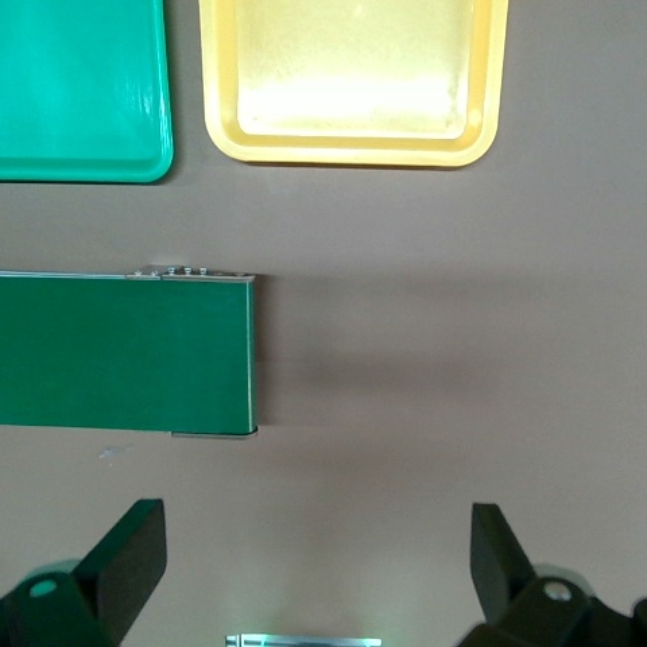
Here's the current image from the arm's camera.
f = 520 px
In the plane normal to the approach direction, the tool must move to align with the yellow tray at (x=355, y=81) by 1.2 centimeters to the right and 24.9 centimeters up.
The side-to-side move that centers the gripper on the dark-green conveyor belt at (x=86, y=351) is 23.9 centimeters to the left.
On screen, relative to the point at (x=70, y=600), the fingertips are higher.
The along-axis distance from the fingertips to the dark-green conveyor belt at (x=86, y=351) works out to 32.5 centimeters.
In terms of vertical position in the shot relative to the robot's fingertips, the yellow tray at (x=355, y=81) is further up.
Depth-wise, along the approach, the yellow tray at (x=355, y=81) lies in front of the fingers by 35.2 centimeters.
